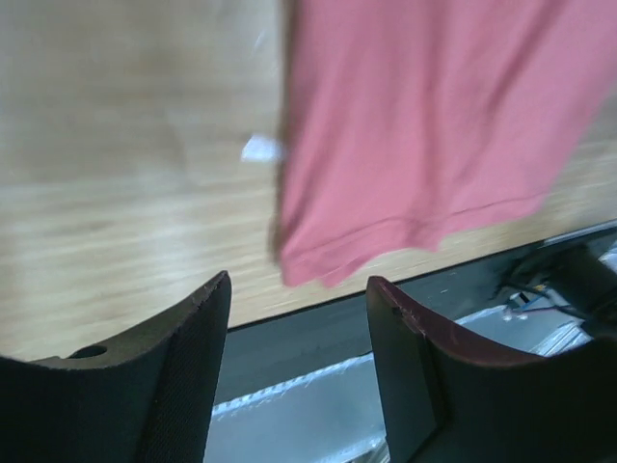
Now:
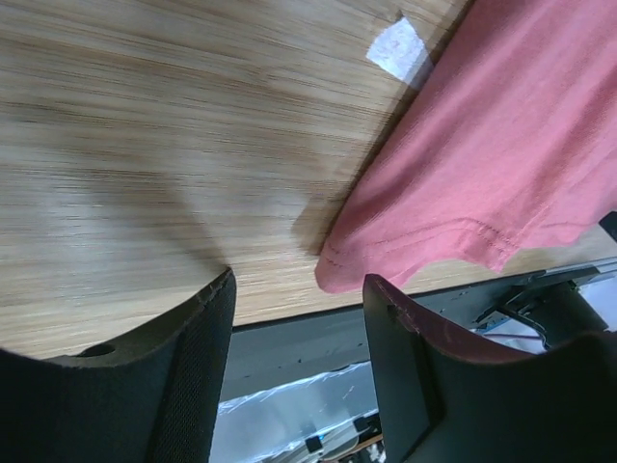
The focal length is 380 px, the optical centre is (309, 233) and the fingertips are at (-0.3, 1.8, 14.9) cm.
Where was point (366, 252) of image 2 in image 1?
[305, 256]
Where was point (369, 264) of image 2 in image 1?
[310, 264]
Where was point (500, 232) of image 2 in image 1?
[420, 223]
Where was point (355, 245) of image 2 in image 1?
[294, 253]
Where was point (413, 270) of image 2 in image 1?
[358, 262]
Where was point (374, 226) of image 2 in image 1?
[300, 238]
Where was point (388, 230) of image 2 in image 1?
[316, 238]
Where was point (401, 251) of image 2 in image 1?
[336, 250]
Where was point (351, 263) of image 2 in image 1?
[296, 266]
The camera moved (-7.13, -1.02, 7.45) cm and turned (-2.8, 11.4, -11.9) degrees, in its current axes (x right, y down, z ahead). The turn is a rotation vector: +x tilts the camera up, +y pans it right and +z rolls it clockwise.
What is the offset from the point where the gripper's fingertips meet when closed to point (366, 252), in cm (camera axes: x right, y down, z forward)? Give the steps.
Same point in image 1: (305, 256)
Lens distortion: small
With the camera's turn undone = (305, 256) rotated by (2.8, -11.4, 11.9) degrees = (226, 228)
Parallax in x = 226 - 366 = -140 px
Pixels from centre = 226 - 309 = -83 px
Depth = (focal length · move right - pixels from centre · move ahead) / parallax = (380 · (-7.13) - (-83) · 7.45) / (-140) = (-2709.4 - (-618.35)) / (-140) = -2091.05 / (-140) = 14.9 cm
Right of the camera = (x - centre x) · depth / focal length = (366 - 309) · 14.9 / 380 = 2.2 cm
Down from the camera = (y - centre y) · depth / focal length = (252 - 233) · 14.9 / 380 = 0.7 cm
From the fingertips = (right, down, depth) - fingertips = (2.2, 0.7, 14.9) - (-0.3, 1.8, 14.9) = (2.5, -1.1, 0.0) cm
Would the fingertips close on that exact spot? maybe
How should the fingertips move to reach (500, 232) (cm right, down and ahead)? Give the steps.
Same point in image 1: (420, 223)
Lens distortion: small
With the camera's turn undone = (420, 223) rotated by (2.8, -11.4, 11.9) degrees = (344, 220)
Parallax in x = 344 - 500 = -156 px
Pixels from centre = 344 - 309 = 35 px
Depth = (focal length · move right - pixels from centre · move ahead) / parallax = (380 · (-7.13) - 35 · 7.45) / (-156) = (-2709.4 - 260.75) / (-156) = -2970.15 / (-156) = 19.0 cm
Right of the camera ≈ 9.7 cm
Down from the camera ≈ 0.0 cm
From the fingertips = (right, down, depth) - fingertips = (9.7, 0.0, 19.0) - (-0.3, 1.8, 14.9) = (10.0, -1.8, 4.1) cm
Would the fingertips close on that exact spot? no
